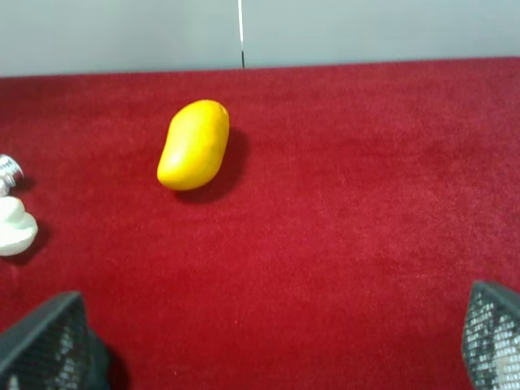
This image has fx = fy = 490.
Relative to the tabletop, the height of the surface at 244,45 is 2.5 centimeters.
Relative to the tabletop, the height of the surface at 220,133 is 4.0 centimeters.
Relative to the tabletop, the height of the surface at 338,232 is 0.0 centimeters.
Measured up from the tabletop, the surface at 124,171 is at 0.0 centimeters.
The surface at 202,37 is 3.9 centimeters above the tabletop.
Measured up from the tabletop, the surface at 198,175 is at 3.0 centimeters.
